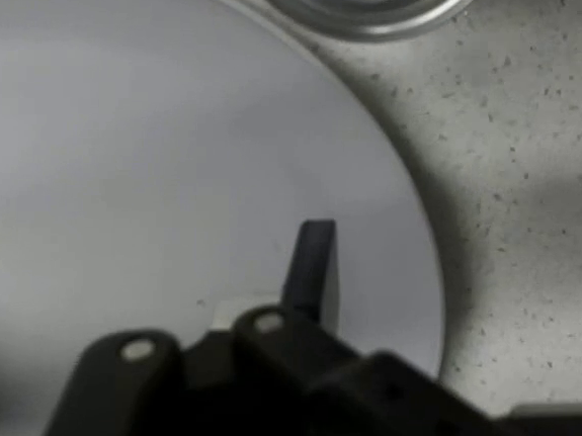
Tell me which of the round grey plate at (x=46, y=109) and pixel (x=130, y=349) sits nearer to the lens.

pixel (x=130, y=349)

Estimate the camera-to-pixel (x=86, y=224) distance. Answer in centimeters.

about 27.6 centimetres

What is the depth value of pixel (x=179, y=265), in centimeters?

about 28.0 centimetres

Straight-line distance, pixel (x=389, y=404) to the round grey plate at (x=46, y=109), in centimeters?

about 20.1 centimetres

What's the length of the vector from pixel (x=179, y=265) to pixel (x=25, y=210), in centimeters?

about 5.6 centimetres

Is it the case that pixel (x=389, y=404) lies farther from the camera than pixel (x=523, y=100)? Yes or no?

no

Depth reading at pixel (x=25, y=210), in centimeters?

about 27.6 centimetres

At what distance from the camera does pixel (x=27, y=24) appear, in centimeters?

about 24.3 centimetres

